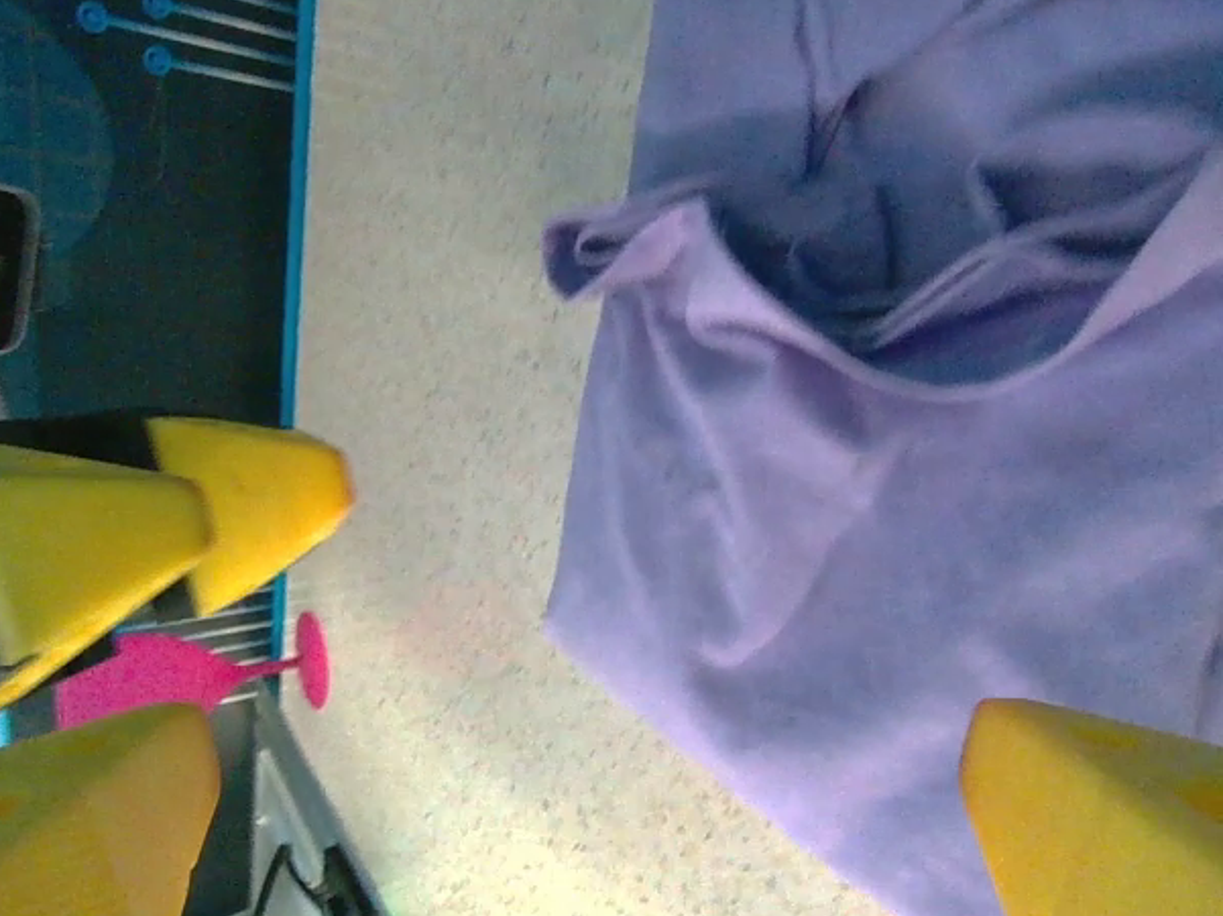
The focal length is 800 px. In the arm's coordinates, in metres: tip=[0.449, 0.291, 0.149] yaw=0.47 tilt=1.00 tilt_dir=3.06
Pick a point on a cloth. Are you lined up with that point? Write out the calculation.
Cloth: at (900, 463)
Spot straight below the gripper: (1031, 611)
Offset right in the picture ≈ -0.027 m
Offset up in the picture ≈ 0.031 m
Picture right, in the arm's axes = (cos(yaw), sin(yaw)) = (cos(0.47), sin(0.47)) = (0.892, 0.453)
Picture up, in the arm's axes = (-sin(yaw), cos(yaw)) = (-0.453, 0.892)
Move = offset right · picture right + offset up · picture up = -0.027 · (0.892, 0.453) + 0.031 · (-0.453, 0.892) = (-0.038, 0.015) m
Goal = tip + move = (0.449, 0.291) + (-0.038, 0.015) = (0.411, 0.306) m
Distance to move = √((-0.038)² + 0.015²) = 0.041 m
Lined up (within 0.02 m)? 0.041 ≥ 0.02, so no
